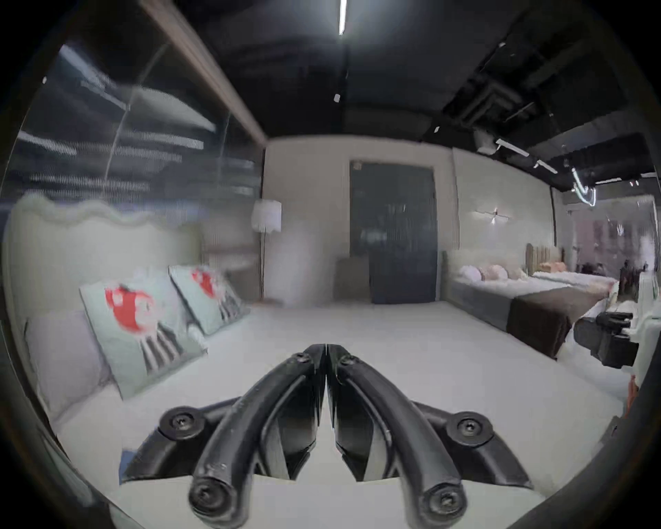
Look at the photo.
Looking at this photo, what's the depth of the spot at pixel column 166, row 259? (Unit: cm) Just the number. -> 98.1
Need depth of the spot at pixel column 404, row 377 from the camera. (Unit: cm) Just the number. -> 54.7
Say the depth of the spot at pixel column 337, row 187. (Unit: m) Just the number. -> 2.871
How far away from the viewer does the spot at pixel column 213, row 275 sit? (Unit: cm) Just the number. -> 106.3
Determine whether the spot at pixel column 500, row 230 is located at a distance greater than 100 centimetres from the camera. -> yes
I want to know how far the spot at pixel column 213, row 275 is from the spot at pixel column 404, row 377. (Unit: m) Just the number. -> 1.131
